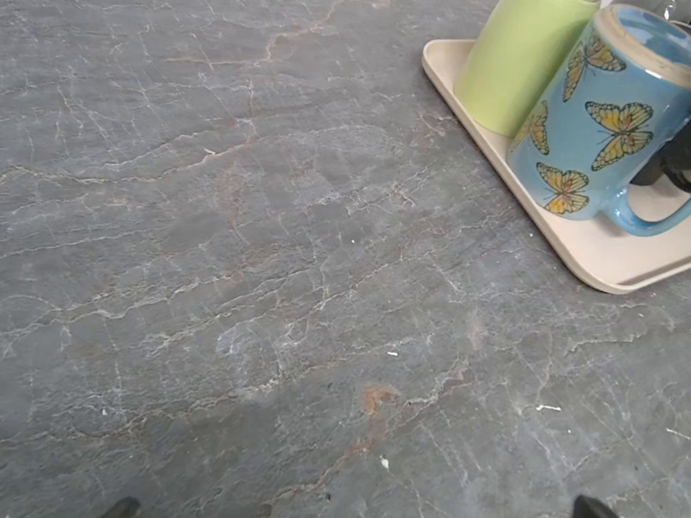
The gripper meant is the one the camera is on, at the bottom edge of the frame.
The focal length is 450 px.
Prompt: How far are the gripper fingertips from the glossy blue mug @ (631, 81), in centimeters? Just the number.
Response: 28.3

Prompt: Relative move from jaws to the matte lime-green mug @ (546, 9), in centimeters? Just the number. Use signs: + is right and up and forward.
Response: +13.3, +9.0, +30.1

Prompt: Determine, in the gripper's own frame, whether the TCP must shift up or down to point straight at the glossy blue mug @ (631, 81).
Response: up

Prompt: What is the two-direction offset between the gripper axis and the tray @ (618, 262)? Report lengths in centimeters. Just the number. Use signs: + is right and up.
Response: +19.1, -6.7

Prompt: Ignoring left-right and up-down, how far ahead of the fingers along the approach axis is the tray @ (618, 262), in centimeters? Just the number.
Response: 23.5

